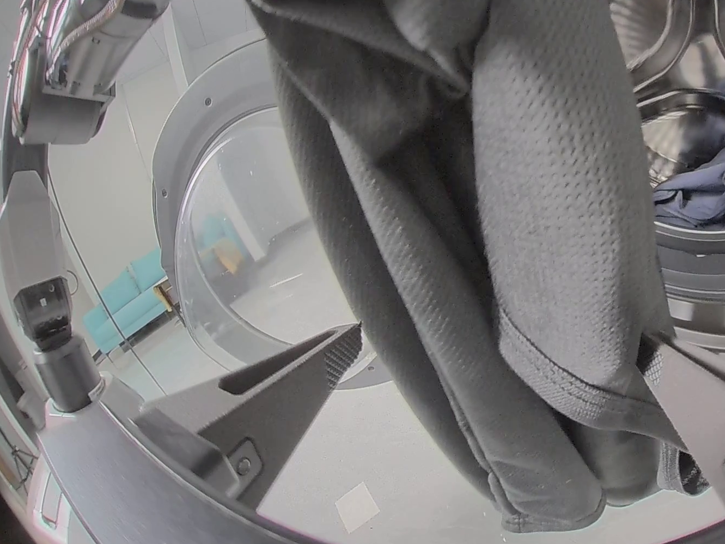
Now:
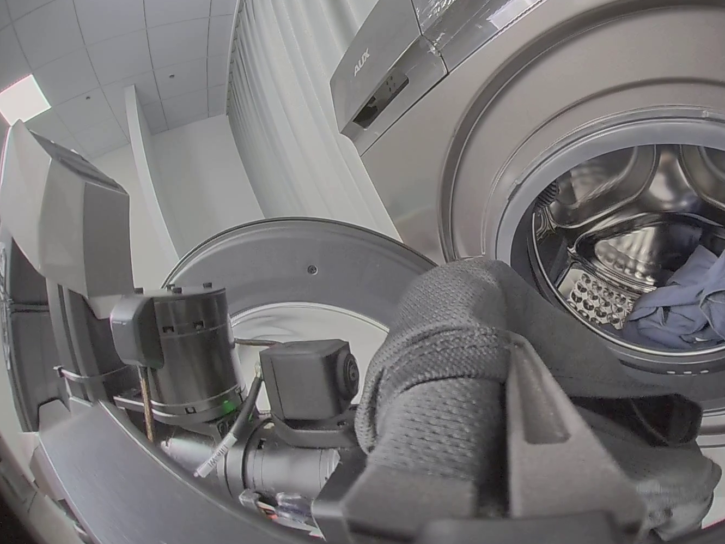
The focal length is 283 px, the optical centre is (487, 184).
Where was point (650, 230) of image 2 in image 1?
[682, 118]
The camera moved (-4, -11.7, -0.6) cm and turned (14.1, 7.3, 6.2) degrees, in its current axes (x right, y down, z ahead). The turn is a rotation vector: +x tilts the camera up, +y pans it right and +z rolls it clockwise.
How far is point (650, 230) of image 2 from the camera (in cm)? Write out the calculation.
Match in image 1: (682, 118)
Lens distortion: too large to triangulate
Depth ≈ 47.4 cm
